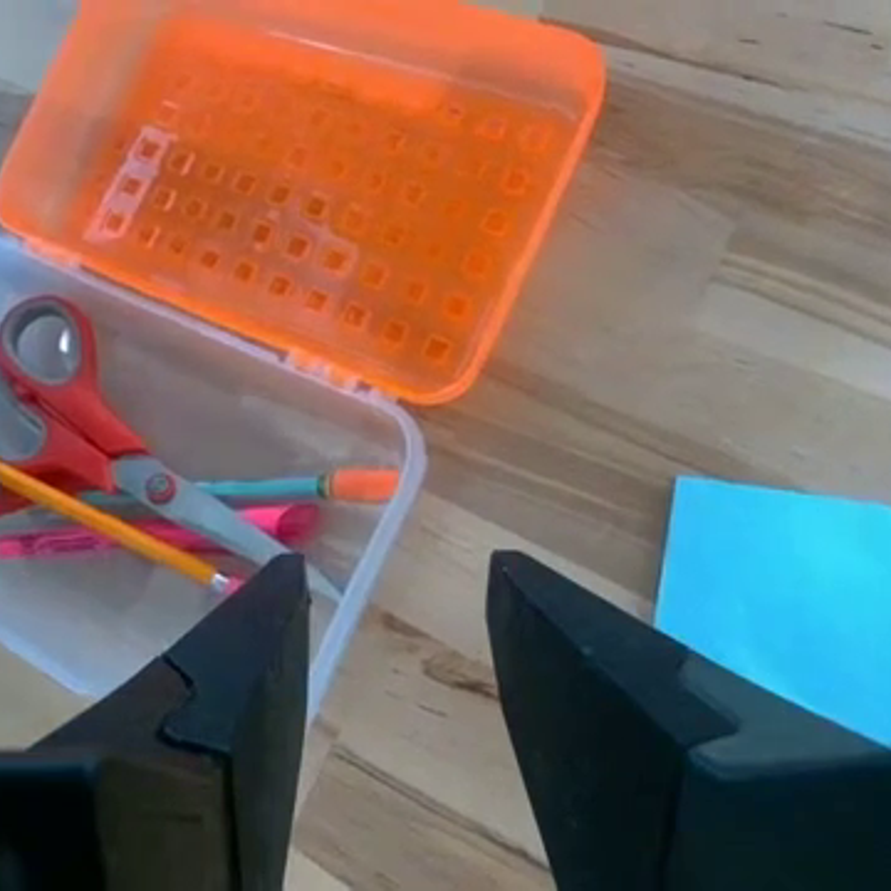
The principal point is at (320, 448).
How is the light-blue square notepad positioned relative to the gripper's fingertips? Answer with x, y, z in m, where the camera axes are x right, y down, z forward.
[0.130, 0.029, 0.130]
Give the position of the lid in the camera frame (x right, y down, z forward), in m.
[-0.010, -0.105, 0.320]
